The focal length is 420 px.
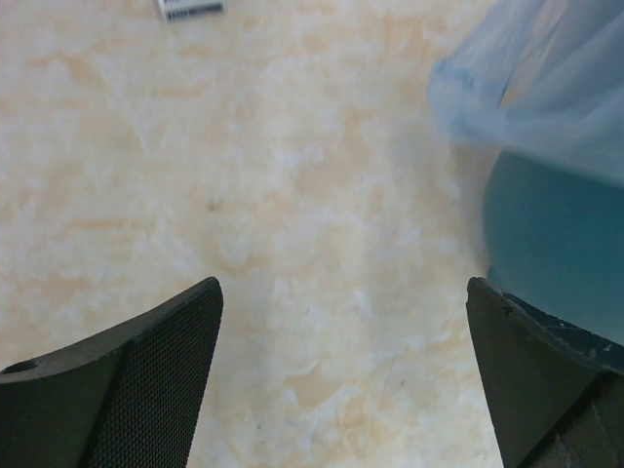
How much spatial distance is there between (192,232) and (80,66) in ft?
0.715

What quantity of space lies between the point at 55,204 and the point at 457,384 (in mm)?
362

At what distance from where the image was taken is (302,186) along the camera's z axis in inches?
14.96

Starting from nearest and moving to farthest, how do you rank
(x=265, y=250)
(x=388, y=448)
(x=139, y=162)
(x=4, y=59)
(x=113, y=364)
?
1. (x=113, y=364)
2. (x=388, y=448)
3. (x=265, y=250)
4. (x=139, y=162)
5. (x=4, y=59)

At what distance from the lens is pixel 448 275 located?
13.71 inches

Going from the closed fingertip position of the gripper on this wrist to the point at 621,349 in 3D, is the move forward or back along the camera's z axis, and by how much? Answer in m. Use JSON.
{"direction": "back", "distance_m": 0.067}

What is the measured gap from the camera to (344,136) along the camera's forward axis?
401 mm

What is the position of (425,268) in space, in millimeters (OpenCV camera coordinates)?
(97, 29, 351)

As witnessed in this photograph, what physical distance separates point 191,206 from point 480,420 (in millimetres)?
289

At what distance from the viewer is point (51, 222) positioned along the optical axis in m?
0.366

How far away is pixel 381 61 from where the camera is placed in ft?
1.435

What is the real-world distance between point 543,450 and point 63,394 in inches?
3.73

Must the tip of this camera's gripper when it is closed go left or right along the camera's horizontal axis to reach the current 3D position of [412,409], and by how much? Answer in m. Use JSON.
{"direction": "right", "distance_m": 0.064}

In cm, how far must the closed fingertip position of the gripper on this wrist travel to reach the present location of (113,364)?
8.2

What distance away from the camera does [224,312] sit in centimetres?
33.7

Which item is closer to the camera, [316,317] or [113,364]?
[113,364]

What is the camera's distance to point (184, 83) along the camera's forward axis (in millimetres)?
423

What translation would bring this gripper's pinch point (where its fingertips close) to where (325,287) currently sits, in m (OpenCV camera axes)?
(0.000, 0.024, 0.196)

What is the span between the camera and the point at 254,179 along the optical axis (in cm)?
38.2

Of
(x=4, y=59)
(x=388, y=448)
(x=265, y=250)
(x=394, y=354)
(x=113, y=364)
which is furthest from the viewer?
(x=4, y=59)

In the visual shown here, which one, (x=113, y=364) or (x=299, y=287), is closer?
(x=113, y=364)

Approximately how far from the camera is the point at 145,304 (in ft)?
1.112

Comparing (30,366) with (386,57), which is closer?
(30,366)

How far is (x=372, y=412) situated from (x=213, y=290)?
0.701ft

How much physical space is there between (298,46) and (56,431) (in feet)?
1.447

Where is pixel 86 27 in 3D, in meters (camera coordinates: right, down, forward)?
(-0.232, -0.213, 0.450)

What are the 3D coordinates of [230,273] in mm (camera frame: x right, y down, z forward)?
(-65, 32, 349)
